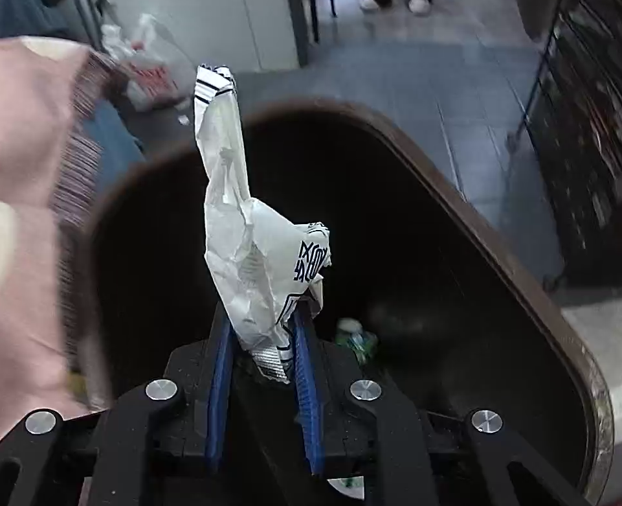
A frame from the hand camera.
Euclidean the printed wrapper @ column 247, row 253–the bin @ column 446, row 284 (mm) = 180
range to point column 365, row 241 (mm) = 343
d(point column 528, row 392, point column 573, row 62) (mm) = 841
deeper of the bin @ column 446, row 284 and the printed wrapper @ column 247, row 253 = bin
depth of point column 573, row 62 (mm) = 678
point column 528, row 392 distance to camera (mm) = 190
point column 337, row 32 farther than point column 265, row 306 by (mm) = 1475
